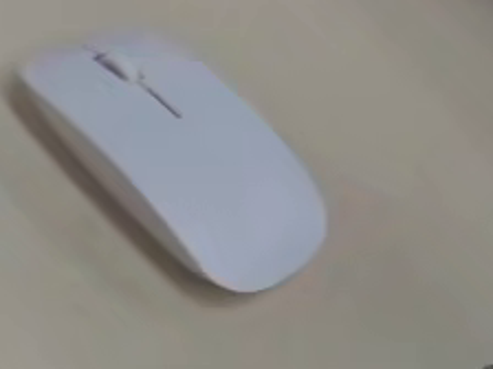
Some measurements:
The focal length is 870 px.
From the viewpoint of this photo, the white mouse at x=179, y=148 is 10.8 inches away.
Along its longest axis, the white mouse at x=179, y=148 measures 4.3 inches.
